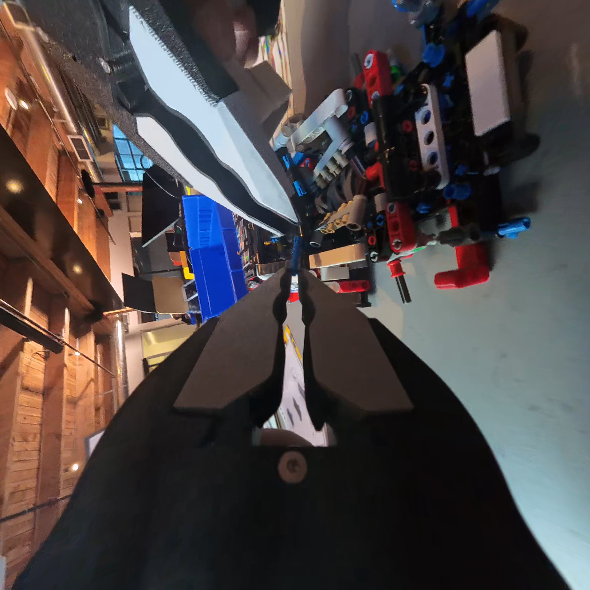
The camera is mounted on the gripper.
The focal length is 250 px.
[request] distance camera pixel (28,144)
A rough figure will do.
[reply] Approximately 462 centimeters.
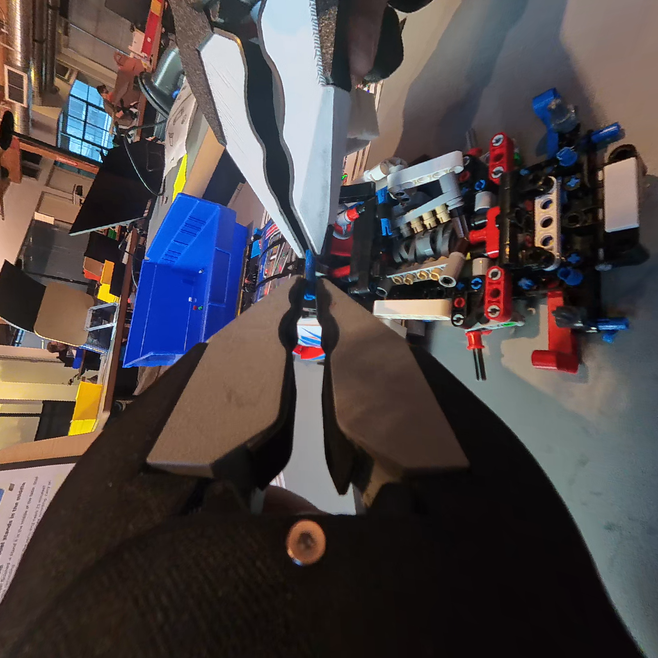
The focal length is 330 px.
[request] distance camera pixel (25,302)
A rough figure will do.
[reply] Approximately 150 centimeters.
